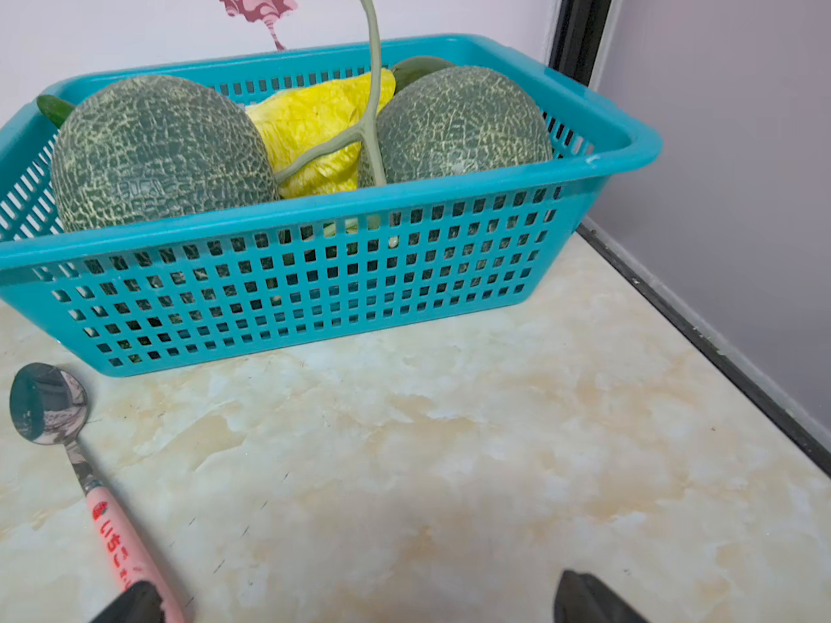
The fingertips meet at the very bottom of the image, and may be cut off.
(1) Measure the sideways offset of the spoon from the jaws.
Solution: left 0.175 metres
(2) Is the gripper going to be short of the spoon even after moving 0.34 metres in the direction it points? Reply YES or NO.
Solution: NO
